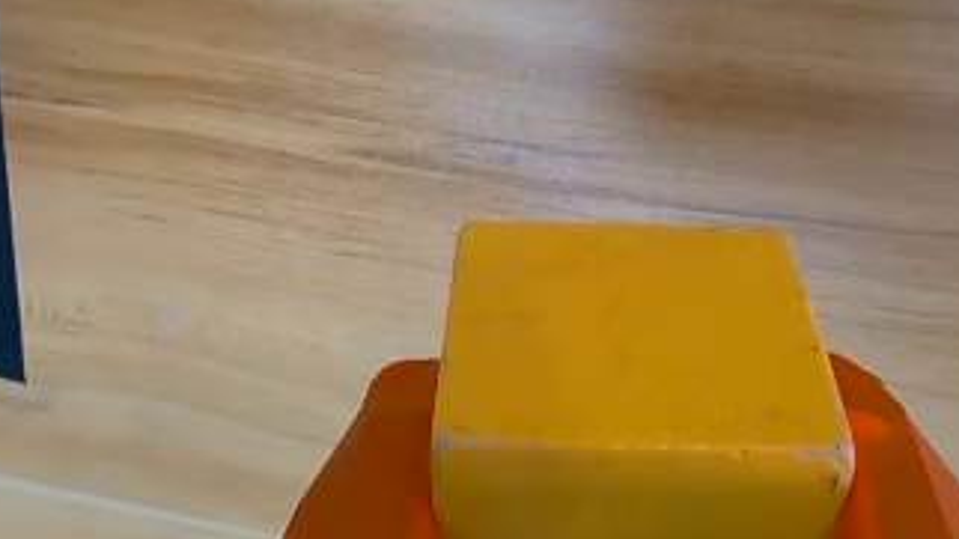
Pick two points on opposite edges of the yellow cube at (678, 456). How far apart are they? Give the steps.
Actual span ≈ 4.1 cm
Edges: (432, 452), (852, 459)
Span in pixels = √((852 - 432)² + (459 - 452)²) = 420 px
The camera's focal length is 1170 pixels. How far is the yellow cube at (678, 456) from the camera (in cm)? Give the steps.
Distance = focal length × actual span / span in pixels = 1170 × 4.1 / 420 = 11.4 cm
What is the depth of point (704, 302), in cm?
13.1
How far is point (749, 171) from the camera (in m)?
0.217
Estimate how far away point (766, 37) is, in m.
0.206
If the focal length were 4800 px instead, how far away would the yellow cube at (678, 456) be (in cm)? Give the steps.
Distance = focal length × actual span / span in pixels = 4800 × 4.1 / 420 = 46.9 cm
